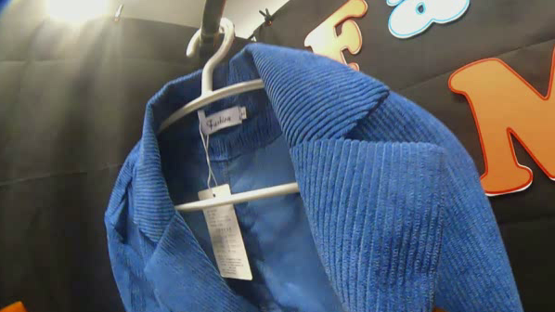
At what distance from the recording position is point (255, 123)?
24.9cm

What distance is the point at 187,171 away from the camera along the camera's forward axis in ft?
0.920

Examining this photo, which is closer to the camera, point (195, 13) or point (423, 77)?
point (423, 77)

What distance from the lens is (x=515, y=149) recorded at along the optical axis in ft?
1.406

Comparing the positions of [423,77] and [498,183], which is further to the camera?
[423,77]

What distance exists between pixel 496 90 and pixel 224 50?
1.694ft

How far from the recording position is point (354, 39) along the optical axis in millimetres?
793

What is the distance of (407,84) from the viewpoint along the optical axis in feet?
2.118

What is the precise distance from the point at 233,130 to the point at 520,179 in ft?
1.710

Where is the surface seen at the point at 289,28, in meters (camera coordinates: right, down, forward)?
(0.003, -0.571, 1.100)

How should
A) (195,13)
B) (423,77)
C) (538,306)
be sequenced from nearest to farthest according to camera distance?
1. (538,306)
2. (423,77)
3. (195,13)

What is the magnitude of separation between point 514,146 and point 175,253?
0.582m

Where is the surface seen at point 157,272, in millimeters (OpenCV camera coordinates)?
(-110, 100, 217)

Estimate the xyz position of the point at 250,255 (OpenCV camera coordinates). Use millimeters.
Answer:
(-29, 95, 246)

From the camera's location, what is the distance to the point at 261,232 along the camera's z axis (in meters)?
0.240

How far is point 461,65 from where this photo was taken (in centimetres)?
52.2

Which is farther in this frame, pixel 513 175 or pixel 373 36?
pixel 373 36

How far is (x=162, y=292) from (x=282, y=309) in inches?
4.06

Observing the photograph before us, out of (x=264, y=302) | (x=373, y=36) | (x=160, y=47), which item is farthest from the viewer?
(x=160, y=47)

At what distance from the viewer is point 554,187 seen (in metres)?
0.358

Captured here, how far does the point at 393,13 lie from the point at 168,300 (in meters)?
0.830

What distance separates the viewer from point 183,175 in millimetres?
282

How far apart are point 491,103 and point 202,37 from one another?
1.756ft
